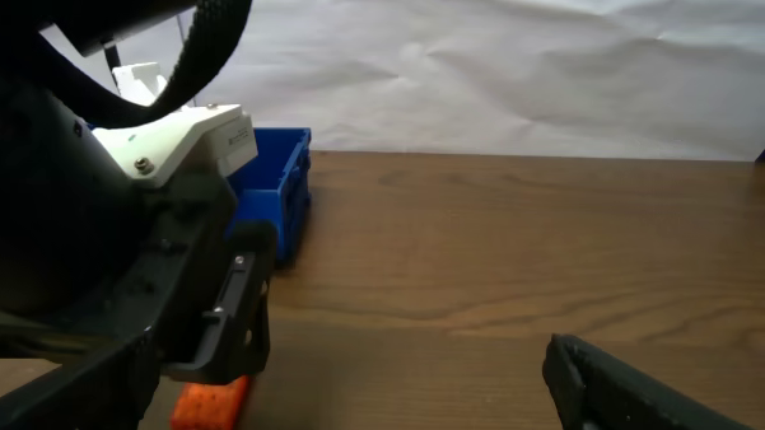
The side of the gripper that the blue tray located at (283, 141) is on is the left.
